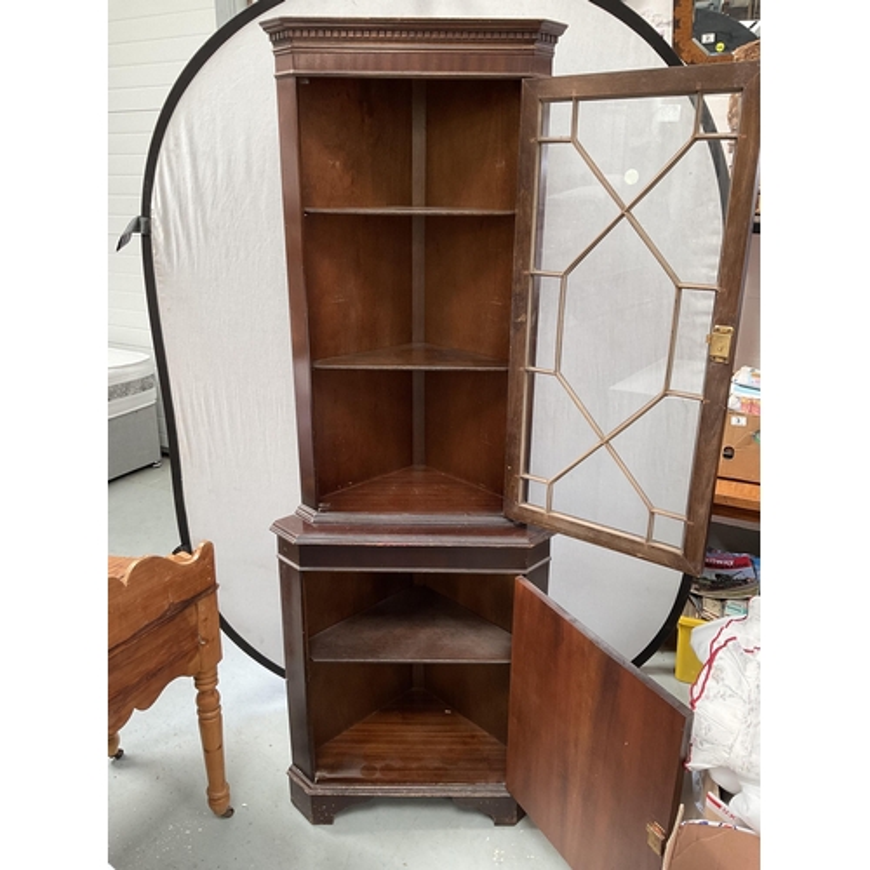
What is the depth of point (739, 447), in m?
2.176
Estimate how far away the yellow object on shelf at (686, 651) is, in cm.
228.5
